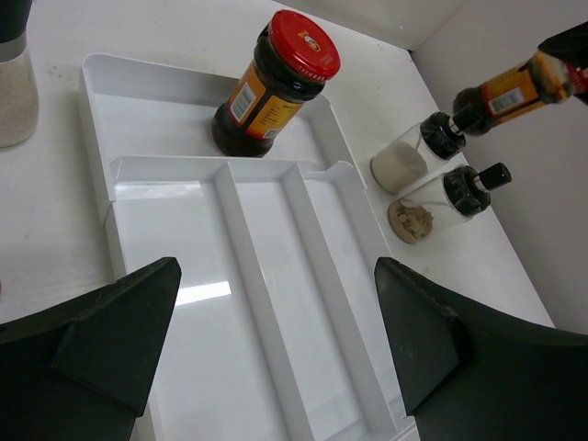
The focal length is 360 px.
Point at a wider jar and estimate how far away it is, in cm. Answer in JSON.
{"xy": [297, 59], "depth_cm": 26.6}
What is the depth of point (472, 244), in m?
0.570
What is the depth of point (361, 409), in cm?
32.3
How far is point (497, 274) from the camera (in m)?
0.572
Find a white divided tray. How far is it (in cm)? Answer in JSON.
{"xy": [277, 353], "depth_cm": 28.4}
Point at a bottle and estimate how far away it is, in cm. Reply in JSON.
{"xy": [450, 199], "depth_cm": 40.9}
